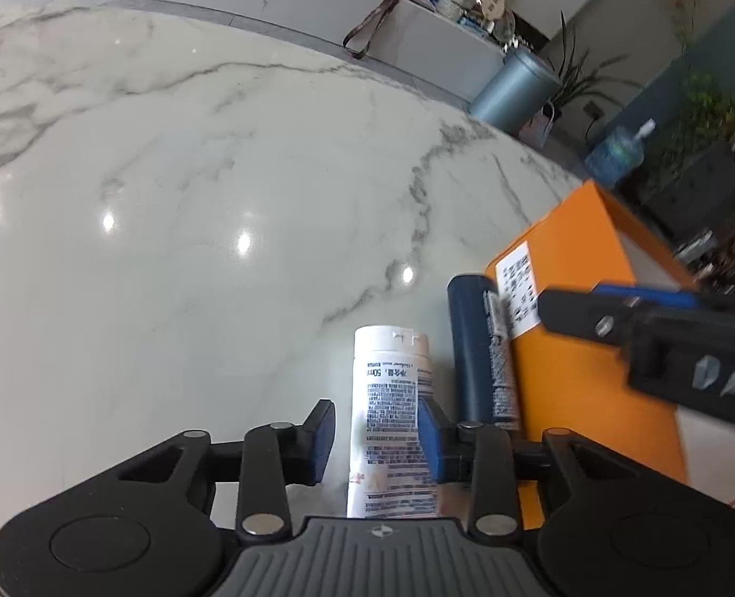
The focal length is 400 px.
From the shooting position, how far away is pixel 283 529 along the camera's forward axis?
58mm

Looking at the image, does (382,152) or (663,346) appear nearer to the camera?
(663,346)

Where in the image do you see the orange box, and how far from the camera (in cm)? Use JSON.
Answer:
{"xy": [582, 385], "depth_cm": 19.4}

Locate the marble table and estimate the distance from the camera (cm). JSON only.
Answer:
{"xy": [167, 257], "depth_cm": 19.2}

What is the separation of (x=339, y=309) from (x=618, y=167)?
2.637 metres

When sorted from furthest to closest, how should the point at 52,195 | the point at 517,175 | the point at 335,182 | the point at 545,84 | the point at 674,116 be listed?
the point at 674,116
the point at 545,84
the point at 517,175
the point at 335,182
the point at 52,195

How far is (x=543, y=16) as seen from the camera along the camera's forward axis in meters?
1.475

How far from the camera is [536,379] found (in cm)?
22.7

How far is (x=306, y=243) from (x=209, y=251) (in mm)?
61

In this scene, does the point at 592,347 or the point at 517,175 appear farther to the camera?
the point at 517,175

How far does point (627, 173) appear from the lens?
214.9 cm

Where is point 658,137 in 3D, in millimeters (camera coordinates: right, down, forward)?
(2004, -1150, 2046)

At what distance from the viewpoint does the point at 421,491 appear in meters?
0.142

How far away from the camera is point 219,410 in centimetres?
16.8

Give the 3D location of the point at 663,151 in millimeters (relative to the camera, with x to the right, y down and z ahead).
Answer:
(2060, -1065, 2077)

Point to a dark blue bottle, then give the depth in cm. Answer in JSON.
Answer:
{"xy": [478, 353], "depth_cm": 22.2}

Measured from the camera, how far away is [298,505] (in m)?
0.161

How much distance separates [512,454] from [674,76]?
9.347 ft

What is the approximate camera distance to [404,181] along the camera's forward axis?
328 mm

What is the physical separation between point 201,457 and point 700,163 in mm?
3141
